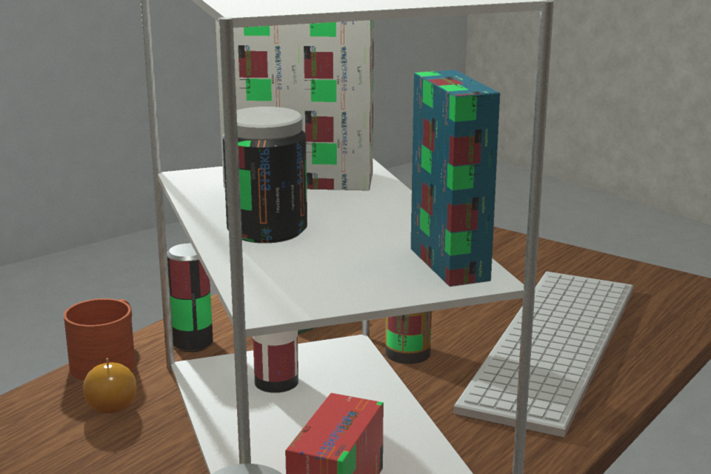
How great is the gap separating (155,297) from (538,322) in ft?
7.627

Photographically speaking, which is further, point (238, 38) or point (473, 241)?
point (238, 38)

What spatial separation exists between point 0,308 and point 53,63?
0.880m

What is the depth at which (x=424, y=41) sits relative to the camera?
4.847 metres

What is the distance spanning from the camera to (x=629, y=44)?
4.320 metres

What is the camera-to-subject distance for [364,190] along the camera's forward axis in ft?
3.927

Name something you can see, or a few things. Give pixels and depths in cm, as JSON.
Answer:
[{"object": "mug", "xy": [98, 338], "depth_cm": 129.9}, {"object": "jar", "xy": [271, 174], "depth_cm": 101.6}]

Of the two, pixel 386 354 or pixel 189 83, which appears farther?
pixel 189 83

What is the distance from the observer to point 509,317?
1490 millimetres

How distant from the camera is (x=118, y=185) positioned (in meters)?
4.039

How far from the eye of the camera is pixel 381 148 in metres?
4.856

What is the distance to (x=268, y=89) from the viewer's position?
3.814ft

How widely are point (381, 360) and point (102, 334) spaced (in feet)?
1.135

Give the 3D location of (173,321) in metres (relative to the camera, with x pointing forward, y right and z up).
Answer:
(1.382, -0.234, -0.109)

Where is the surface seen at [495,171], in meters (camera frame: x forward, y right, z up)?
(0.921, 0.120, 0.056)

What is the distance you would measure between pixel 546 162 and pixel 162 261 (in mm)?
3694

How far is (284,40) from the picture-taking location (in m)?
1.142

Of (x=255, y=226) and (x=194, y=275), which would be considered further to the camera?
(x=194, y=275)
